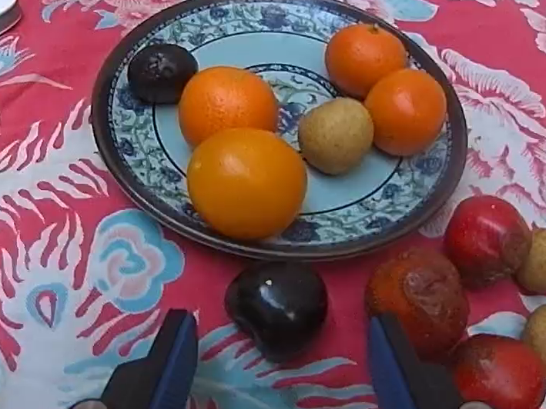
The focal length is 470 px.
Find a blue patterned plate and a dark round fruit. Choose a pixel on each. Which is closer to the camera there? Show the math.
Blue patterned plate: pixel (274, 35), depth ≈ 21.8 cm
Dark round fruit: pixel (159, 70), depth ≈ 16.9 cm
Compare the depths: 16.9 < 21.8
Closer: dark round fruit
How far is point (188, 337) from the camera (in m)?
0.110
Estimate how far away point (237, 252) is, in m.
0.139
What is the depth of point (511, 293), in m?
0.155
